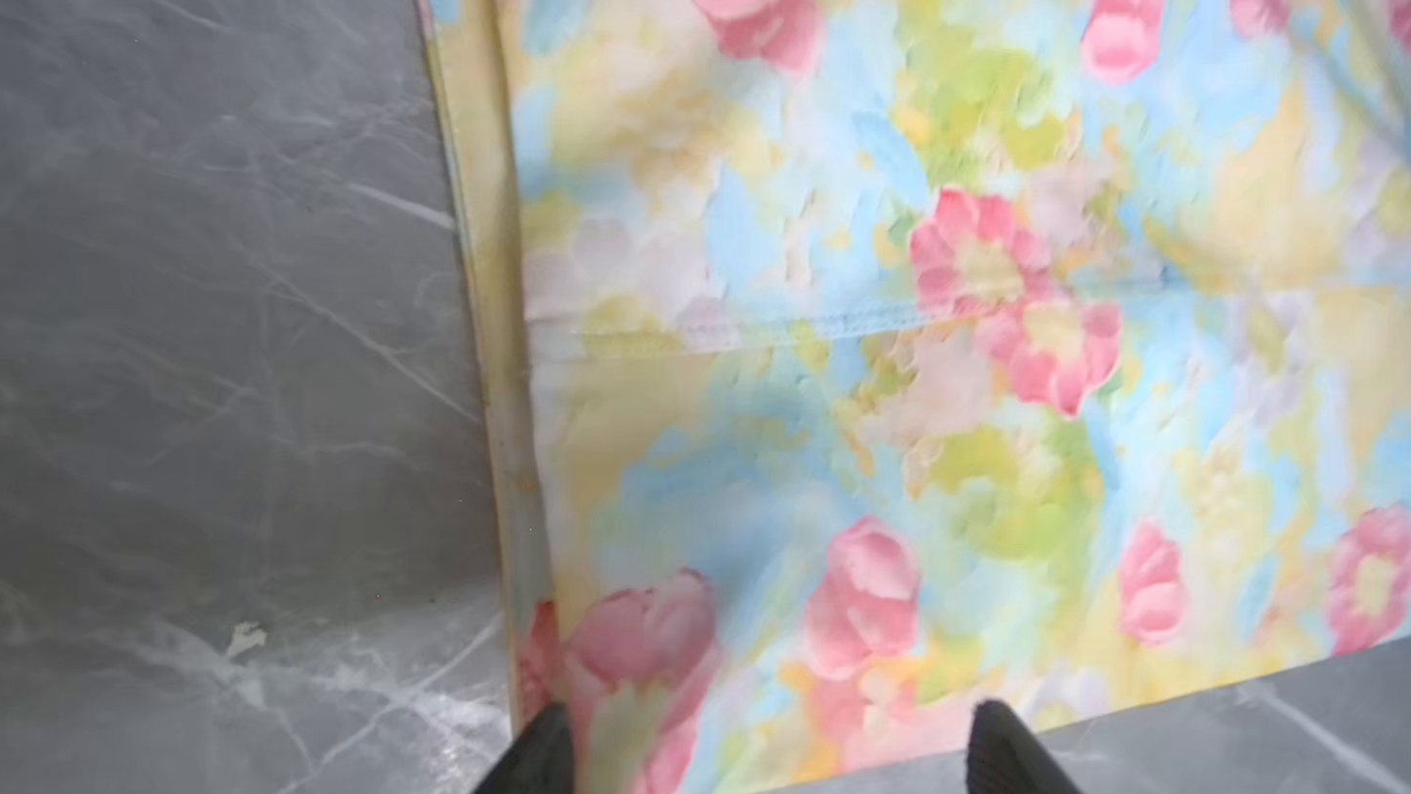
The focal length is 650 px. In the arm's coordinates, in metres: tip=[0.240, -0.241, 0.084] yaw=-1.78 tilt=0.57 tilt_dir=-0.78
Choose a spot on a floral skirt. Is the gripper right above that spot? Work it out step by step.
Floral skirt: pixel (1002, 374)
Spot straight below the gripper: (713, 652)
Error right in the image ≈ 0.078 m
Error up in the image ≈ 0.050 m
Image right, in the arm's axes = (cos(yaw), sin(yaw)) = (cos(-1.78), sin(-1.78)) = (-0.208, -0.978)
Image up, in the arm's axes = (-sin(yaw), cos(yaw)) = (0.978, -0.208)
Move = error right × image right + error up × image up = 0.078 × (-0.208, -0.978) + 0.050 × (0.978, -0.208) = (0.033, -0.087) m
Target = tip + move = (0.240, -0.241) + (0.033, -0.087) = (0.273, -0.328) m
Length of the move = √(0.033² + (-0.087)²) = 0.093 m
Lined up (within 0.02 m)? 0.093 ≥ 0.02, so no
